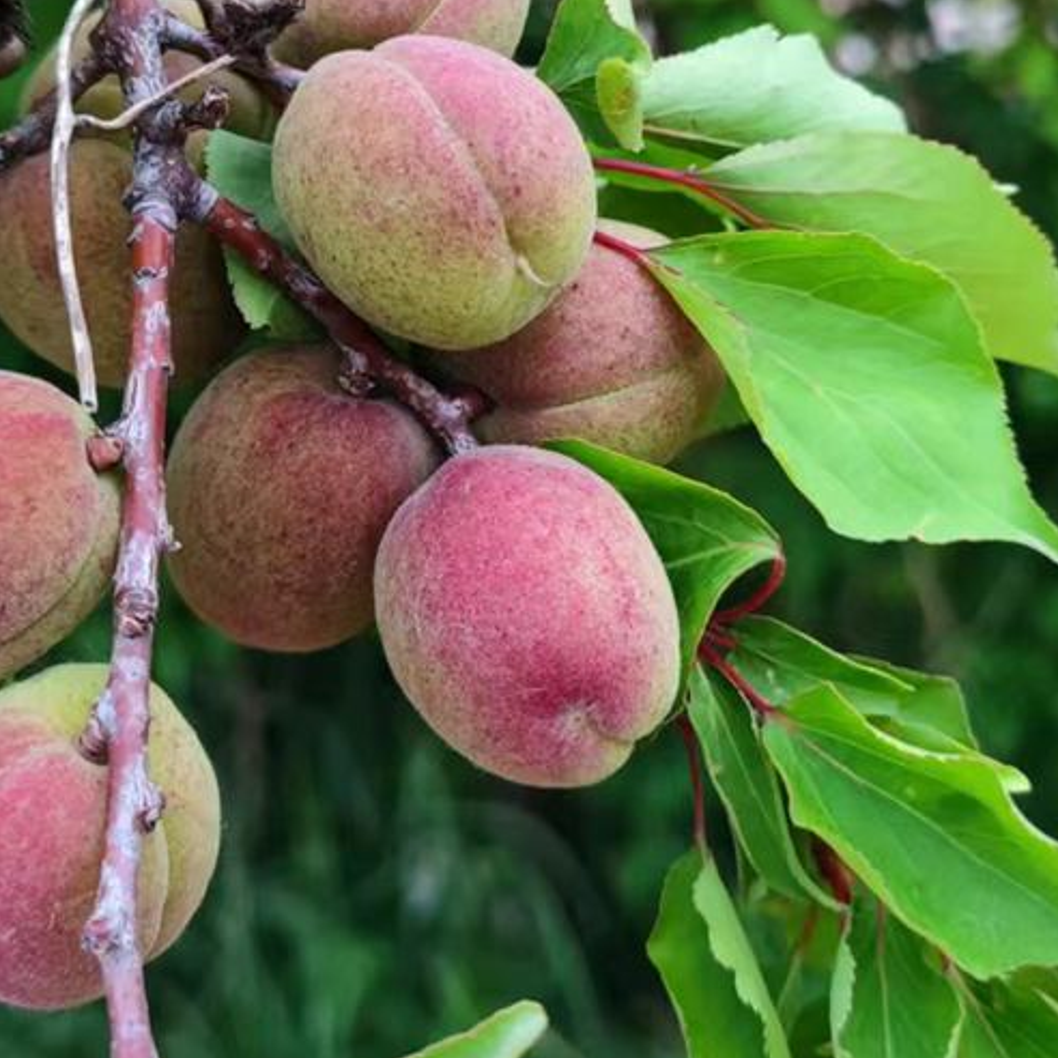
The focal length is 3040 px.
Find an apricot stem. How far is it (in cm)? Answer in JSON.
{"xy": [334, 317], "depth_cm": 38.9}
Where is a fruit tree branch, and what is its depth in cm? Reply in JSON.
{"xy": [134, 435], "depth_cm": 34.8}
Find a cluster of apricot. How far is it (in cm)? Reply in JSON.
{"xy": [265, 424], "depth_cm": 38.9}
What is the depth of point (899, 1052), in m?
0.388
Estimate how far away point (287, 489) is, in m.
0.386
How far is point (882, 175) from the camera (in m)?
0.422
